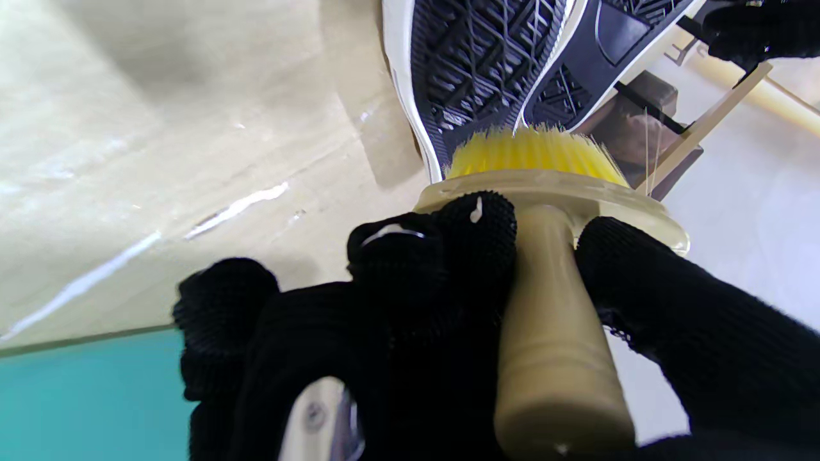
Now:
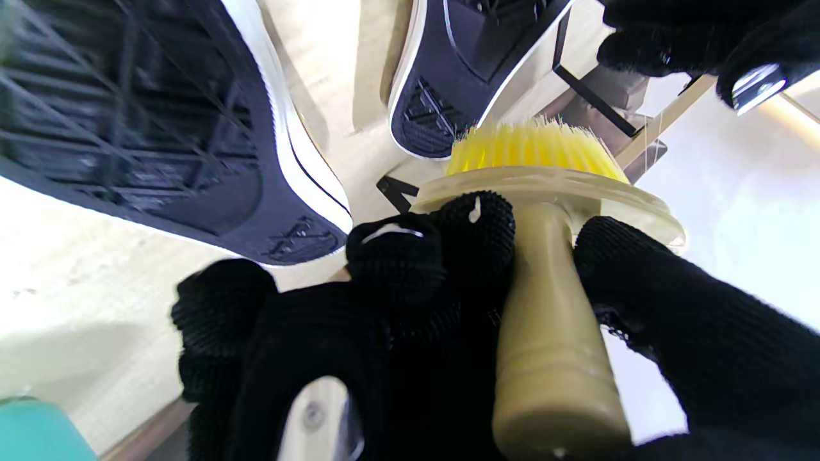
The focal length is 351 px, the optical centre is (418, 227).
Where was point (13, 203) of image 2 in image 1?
[333, 131]
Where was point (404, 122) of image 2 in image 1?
[534, 102]
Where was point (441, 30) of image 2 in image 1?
[589, 26]
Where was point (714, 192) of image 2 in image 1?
[750, 188]
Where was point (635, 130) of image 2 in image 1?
[684, 131]
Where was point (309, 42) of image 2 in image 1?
hidden
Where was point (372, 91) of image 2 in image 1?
hidden
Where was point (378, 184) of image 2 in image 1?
hidden
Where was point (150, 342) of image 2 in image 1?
hidden
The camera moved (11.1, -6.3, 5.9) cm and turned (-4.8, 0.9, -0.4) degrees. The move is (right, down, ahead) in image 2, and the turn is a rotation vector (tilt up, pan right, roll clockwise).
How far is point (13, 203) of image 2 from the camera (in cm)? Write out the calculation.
In image 1: (333, 131)
Lens distortion: too large to triangulate
Depth ≈ 13.7 cm
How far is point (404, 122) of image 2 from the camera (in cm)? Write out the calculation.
In image 1: (534, 102)
Lens distortion: small
With the camera's turn undone = (534, 102) rotated by (4.8, -0.9, 0.4) degrees = (533, 69)
Disparity in x = 533 − 404 = 129 px
Pixels from centre = 533 − 418 = 115 px
Depth = (focal length × move right − pixels from centre × move ahead) ÷ disparity = (351 × 11.1 − 115 × 5.9) ÷ 129 = (3896.1 − 678.5) ÷ 129 = 3217.6 ÷ 129 = 24.9 cm
